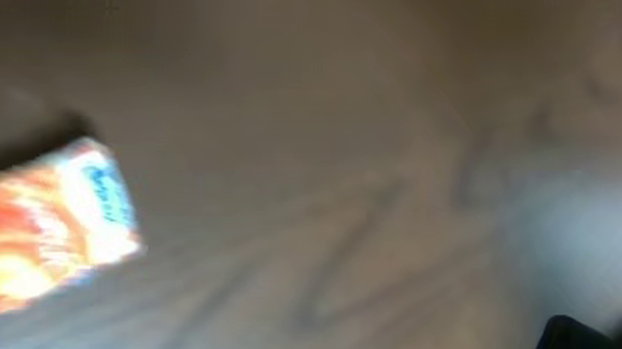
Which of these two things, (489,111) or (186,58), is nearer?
(186,58)

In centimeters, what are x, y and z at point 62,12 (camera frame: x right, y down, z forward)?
(-12.0, -7.8, 25.3)

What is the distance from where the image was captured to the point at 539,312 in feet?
1.420

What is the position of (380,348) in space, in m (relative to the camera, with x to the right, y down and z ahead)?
(0.043, 0.109, 0.357)

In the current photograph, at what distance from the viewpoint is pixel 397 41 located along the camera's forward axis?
0.361 meters

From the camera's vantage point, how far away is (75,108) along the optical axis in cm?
25.8

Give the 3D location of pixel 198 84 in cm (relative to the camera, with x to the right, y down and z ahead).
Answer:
(-6.0, -4.8, 29.1)

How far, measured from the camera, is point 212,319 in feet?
0.977

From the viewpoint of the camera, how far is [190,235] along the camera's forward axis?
29.0cm

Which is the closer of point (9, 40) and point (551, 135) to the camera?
point (9, 40)

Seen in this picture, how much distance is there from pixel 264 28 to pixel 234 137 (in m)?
0.065

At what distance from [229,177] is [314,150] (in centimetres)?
5.7

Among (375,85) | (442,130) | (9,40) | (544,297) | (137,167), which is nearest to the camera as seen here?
(9,40)

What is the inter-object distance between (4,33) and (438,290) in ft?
0.992

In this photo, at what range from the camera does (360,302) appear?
1.145ft

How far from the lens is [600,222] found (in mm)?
471

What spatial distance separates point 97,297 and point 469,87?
279mm

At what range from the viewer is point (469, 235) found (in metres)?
0.397

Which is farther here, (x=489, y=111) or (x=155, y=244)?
(x=489, y=111)

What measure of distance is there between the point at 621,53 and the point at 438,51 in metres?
0.207

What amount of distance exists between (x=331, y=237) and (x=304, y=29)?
0.410ft

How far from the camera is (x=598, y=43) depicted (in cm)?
47.1

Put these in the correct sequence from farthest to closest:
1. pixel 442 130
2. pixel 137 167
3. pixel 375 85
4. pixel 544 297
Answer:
pixel 544 297
pixel 442 130
pixel 375 85
pixel 137 167
